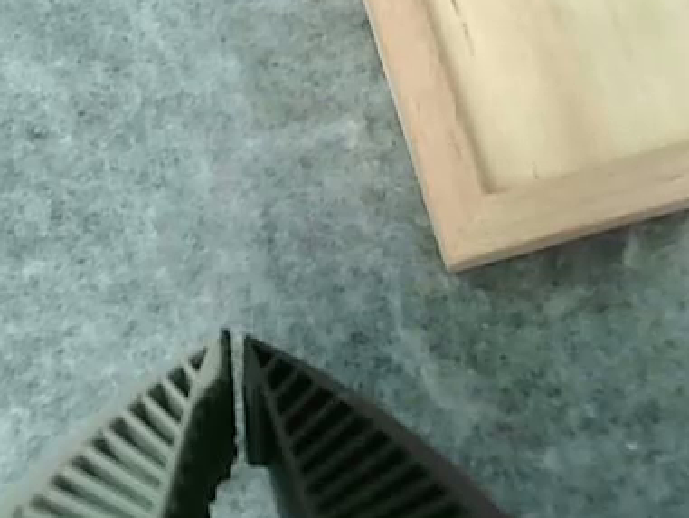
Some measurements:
(1) Could you tell me how far apart the point at (684, 176) and the wooden tray at (409, 53) really are, in inches? Digits only.
Solution: 2.1
(2) Now find how far the point at (179, 352) is from the point at (9, 42). I need it in inches. Digits only.
Solution: 3.0
(3) If I'm looking through this camera, how far away is the point at (47, 368), in inches? Digits only.
Solution: 6.0
